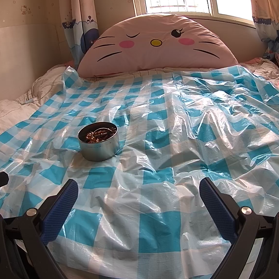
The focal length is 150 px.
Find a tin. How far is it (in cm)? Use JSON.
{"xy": [98, 142], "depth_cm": 30.4}
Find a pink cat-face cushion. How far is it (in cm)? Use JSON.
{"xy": [157, 48], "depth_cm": 82.3}
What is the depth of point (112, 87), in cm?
80.7
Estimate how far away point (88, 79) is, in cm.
95.6
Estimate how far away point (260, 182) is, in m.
0.17
